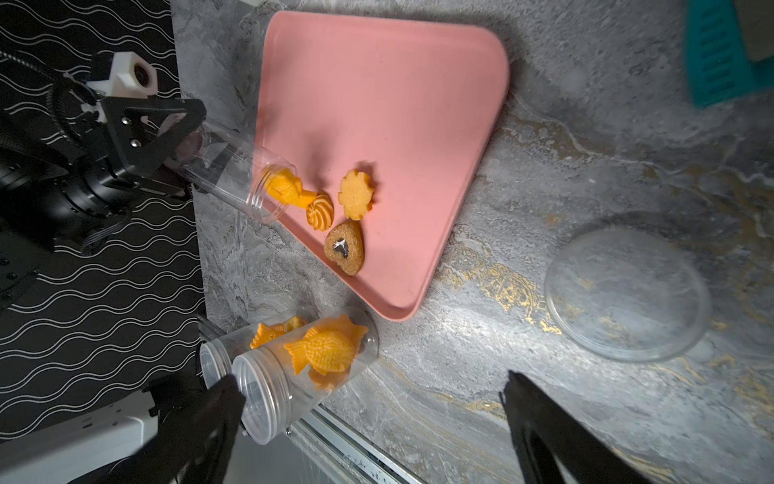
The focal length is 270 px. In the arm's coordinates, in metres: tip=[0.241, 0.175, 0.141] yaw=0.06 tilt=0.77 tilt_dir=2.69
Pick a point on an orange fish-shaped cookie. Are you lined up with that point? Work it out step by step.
Orange fish-shaped cookie: at (287, 186)
Spot straight below the gripper: (497, 295)
Error right in the picture ≈ -0.192 m
Error up in the picture ≈ 0.076 m
Picture right, in the arm's axes = (cos(yaw), sin(yaw)) = (cos(0.06), sin(0.06)) = (0.998, 0.060)
Picture up, in the arm's axes = (-sin(yaw), cos(yaw)) = (-0.060, 0.998)
Move = error right × picture right + error up × picture up = -0.192 × (0.998, 0.060) + 0.076 × (-0.060, 0.998) = (-0.196, 0.064) m
Target = tip + move = (0.241, 0.175) + (-0.196, 0.064) = (0.045, 0.239) m
Length of the move = √((-0.196)² + 0.064²) = 0.206 m
Lined up (within 0.02 m)? 0.206 ≥ 0.02, so no
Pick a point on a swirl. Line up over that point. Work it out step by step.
Swirl: at (319, 212)
Spot straight below the gripper: (497, 295)
Error right in the picture ≈ -0.183 m
Error up in the picture ≈ 0.051 m
Picture right, in the arm's axes = (cos(yaw), sin(yaw)) = (cos(0.06), sin(0.06)) = (0.998, 0.060)
Picture up, in the arm's axes = (-sin(yaw), cos(yaw)) = (-0.060, 0.998)
Move = error right × picture right + error up × picture up = -0.183 × (0.998, 0.060) + 0.051 × (-0.060, 0.998) = (-0.186, 0.040) m
Target = tip + move = (0.241, 0.175) + (-0.186, 0.040) = (0.055, 0.215) m
Length of the move = √((-0.186)² + 0.040²) = 0.190 m
Lined up before the move (within 0.02 m)? 0.190 ≥ 0.02, so no
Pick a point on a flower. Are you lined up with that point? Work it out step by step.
Flower: at (355, 194)
Spot straight below the gripper: (497, 295)
Error right in the picture ≈ -0.125 m
Error up in the picture ≈ 0.069 m
Picture right, in the arm's axes = (cos(yaw), sin(yaw)) = (cos(0.06), sin(0.06)) = (0.998, 0.060)
Picture up, in the arm's axes = (-sin(yaw), cos(yaw)) = (-0.060, 0.998)
Move = error right × picture right + error up × picture up = -0.125 × (0.998, 0.060) + 0.069 × (-0.060, 0.998) = (-0.129, 0.061) m
Target = tip + move = (0.241, 0.175) + (-0.129, 0.061) = (0.112, 0.236) m
Length of the move = √((-0.129)² + 0.061²) = 0.143 m
Lined up (within 0.02 m)? 0.143 ≥ 0.02, so no
